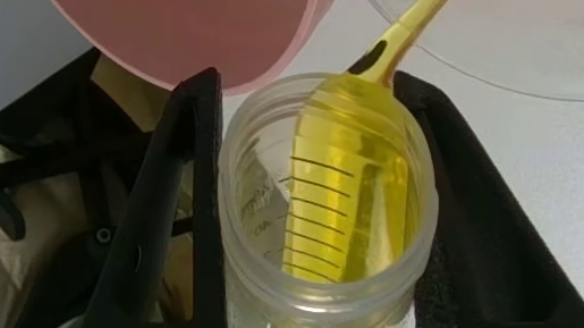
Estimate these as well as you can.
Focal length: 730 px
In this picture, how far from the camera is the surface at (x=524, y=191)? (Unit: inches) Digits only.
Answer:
11.5
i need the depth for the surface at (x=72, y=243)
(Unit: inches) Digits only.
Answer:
40.8
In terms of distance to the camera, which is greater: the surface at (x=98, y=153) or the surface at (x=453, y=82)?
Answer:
surface at (x=98, y=153)
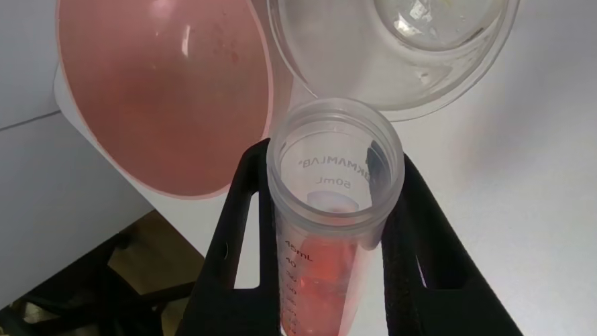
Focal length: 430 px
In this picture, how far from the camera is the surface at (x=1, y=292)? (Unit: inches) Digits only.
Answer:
23.0
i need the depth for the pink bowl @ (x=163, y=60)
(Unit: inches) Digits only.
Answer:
11.8
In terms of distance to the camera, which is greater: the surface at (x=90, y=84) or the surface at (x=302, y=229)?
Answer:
surface at (x=90, y=84)
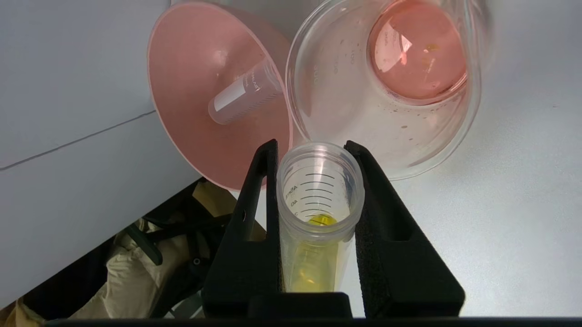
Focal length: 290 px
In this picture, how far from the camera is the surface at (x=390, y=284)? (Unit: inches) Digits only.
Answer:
2.6
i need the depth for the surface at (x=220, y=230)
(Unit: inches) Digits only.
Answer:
44.8
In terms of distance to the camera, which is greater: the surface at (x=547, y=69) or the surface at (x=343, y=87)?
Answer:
surface at (x=343, y=87)
